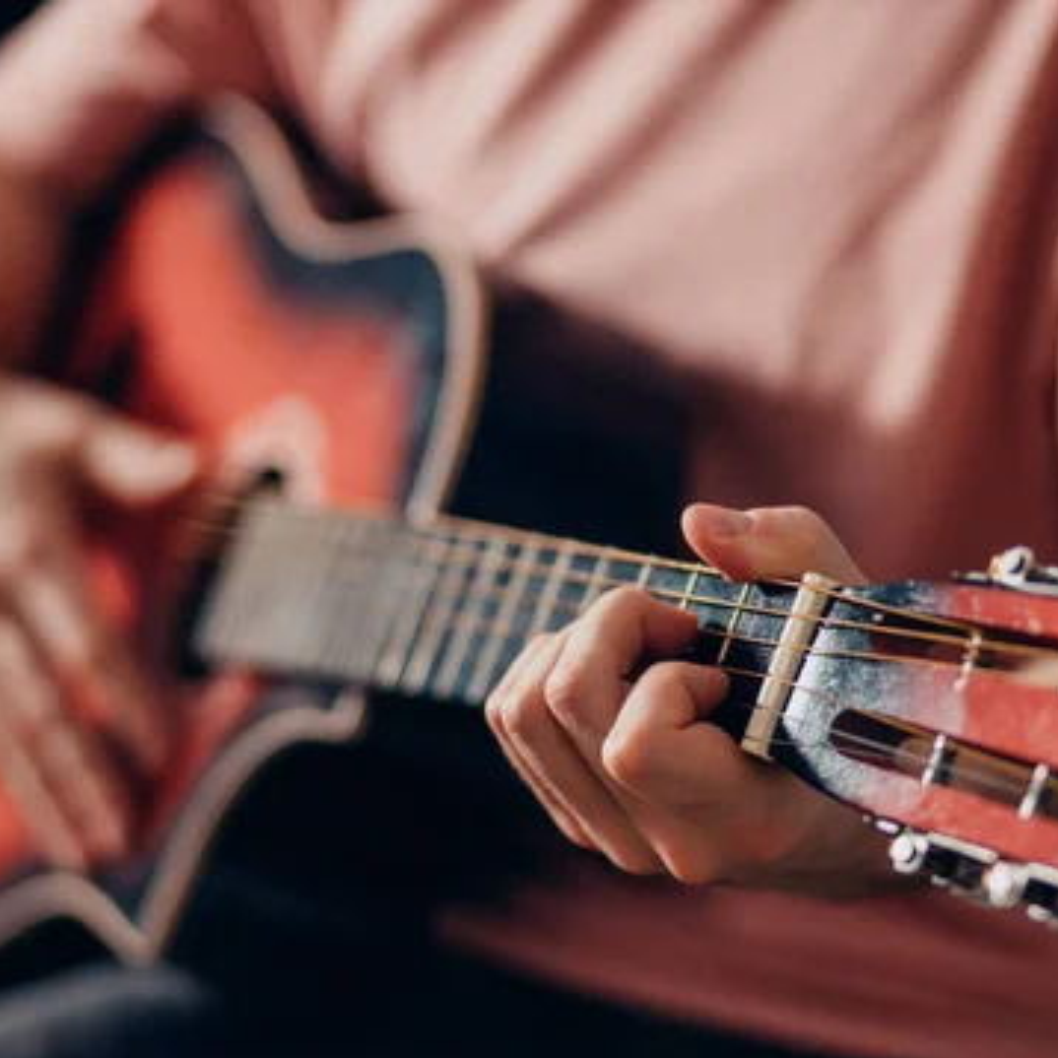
1. Ignore everything else; how wide is the fretboard near <438, 598>?
approximately 5.6 centimetres
2. What's the camera's distance to the fretboard near <438, 598>?
approximately 75.8 centimetres
